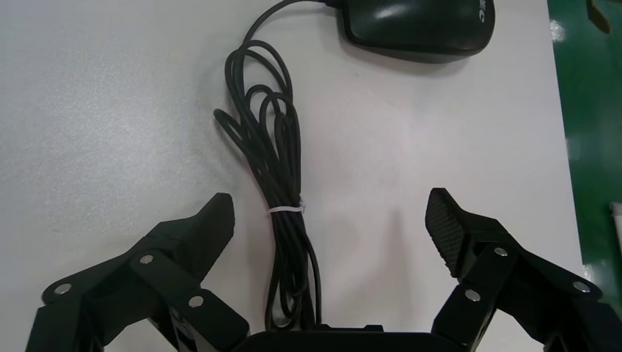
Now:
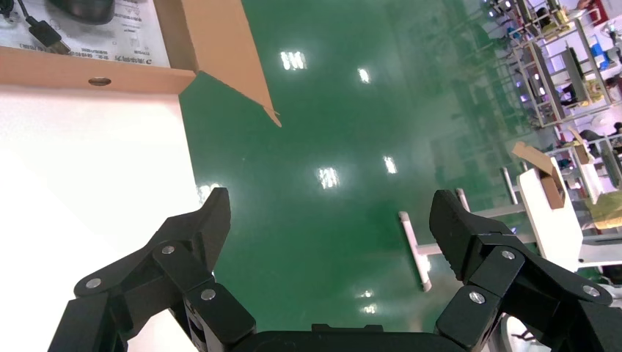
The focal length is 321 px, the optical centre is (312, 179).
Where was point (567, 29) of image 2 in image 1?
out of view
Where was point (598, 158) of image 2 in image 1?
out of view
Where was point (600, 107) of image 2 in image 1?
out of view
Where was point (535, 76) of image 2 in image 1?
out of view
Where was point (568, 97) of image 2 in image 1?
out of view
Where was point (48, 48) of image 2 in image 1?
out of view
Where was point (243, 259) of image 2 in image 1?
hidden
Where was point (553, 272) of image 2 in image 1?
on the gripper
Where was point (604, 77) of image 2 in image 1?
out of view
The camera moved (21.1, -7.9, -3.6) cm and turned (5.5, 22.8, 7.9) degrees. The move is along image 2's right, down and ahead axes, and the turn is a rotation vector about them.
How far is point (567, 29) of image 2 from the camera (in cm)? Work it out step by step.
Same point in image 1: out of view, so can't triangulate
Estimated depth ≈ 457.1 cm
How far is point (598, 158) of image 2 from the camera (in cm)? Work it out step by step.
Same point in image 1: out of view, so can't triangulate
Estimated depth ≈ 433.9 cm
